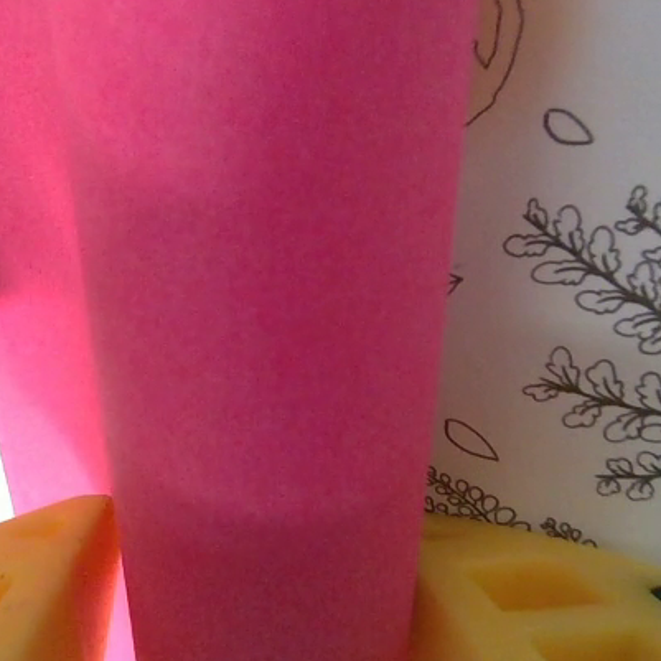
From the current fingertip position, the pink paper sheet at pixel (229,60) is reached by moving 0.1 in to the left, 2.6 in up and 0.7 in back.
